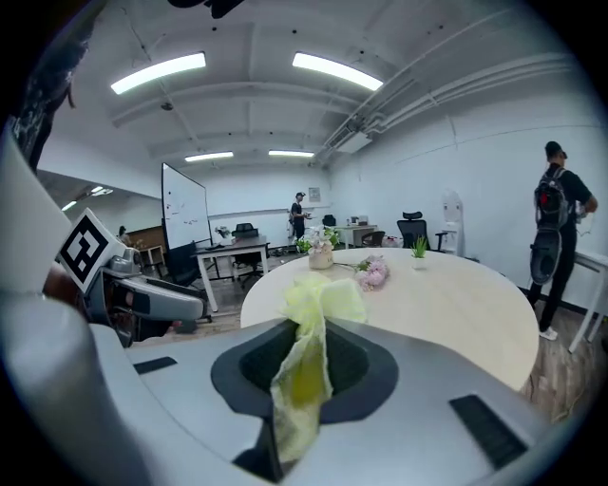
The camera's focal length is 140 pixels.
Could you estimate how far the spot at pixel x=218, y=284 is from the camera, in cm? 247.9 cm
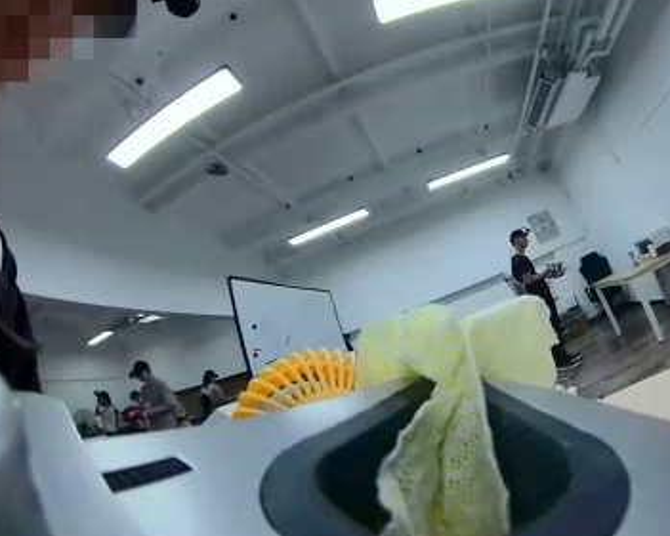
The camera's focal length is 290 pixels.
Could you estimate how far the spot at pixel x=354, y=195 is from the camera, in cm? 464.1 cm
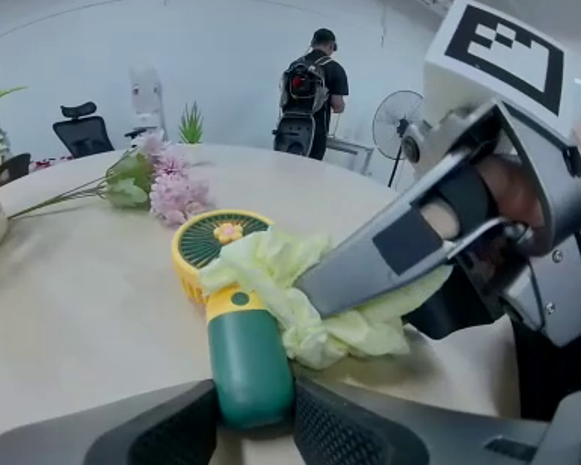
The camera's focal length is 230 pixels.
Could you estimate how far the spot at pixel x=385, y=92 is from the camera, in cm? 297.4 cm
